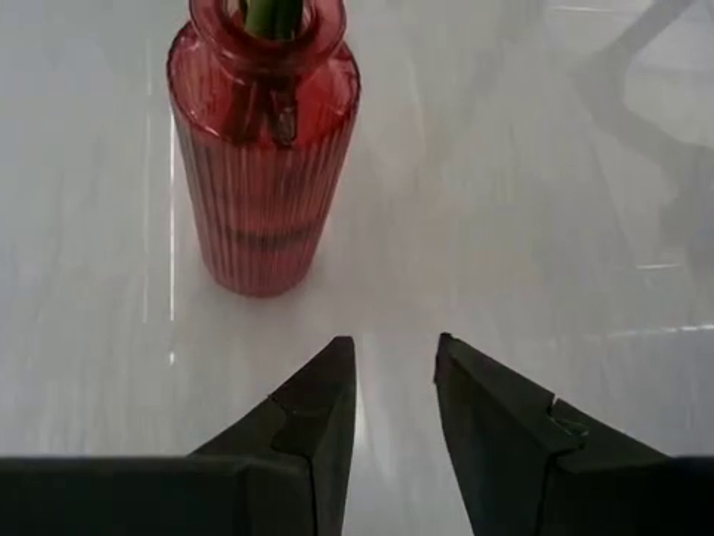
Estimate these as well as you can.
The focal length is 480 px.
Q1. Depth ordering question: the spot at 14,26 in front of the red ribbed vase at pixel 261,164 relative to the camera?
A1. No.

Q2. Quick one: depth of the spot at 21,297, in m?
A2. Approx. 0.199 meters.

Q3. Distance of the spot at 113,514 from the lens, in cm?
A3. Approx. 3.6 centimeters.

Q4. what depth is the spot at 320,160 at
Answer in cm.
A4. Approx. 13.5 centimeters.

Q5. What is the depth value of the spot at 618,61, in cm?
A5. Approx. 33.6 centimeters.

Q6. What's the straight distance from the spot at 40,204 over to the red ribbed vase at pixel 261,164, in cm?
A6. Approx. 14.7 centimeters.

